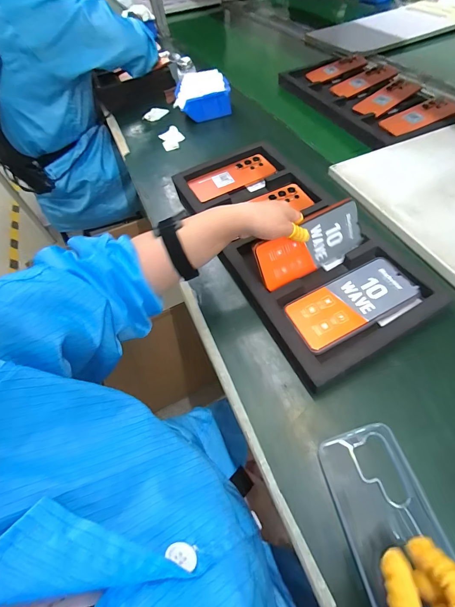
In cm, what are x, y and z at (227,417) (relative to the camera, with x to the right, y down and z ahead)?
(0.2, 20.7, 60.5)

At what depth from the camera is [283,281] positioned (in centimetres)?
42.8

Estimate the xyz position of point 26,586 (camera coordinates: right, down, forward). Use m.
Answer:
(-0.091, 0.128, 0.166)

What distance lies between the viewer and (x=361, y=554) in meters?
0.295

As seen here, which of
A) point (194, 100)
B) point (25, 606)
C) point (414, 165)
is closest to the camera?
point (25, 606)

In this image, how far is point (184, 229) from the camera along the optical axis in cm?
35.8

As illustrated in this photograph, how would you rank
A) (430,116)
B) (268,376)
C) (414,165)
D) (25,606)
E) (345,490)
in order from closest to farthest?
(25,606)
(345,490)
(268,376)
(414,165)
(430,116)

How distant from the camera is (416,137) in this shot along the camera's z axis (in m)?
0.596

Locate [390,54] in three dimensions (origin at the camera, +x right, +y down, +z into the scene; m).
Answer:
(0.561, -0.855, 0.922)

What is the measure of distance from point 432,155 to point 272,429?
1.914 feet

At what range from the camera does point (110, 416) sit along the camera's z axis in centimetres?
25.3

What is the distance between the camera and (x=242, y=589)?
0.217 meters

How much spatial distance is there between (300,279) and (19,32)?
2.900 feet

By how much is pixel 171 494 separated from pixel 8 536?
10.1 centimetres

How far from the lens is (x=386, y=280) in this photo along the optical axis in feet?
1.351

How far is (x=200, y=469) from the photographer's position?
273 mm

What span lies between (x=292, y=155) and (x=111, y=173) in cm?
66.9

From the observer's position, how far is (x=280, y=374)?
393mm

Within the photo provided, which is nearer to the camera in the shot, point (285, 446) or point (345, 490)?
point (345, 490)

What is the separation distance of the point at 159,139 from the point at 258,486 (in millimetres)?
774

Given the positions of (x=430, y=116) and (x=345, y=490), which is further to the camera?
(x=430, y=116)

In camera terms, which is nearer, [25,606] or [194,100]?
[25,606]

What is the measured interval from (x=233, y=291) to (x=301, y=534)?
0.290m
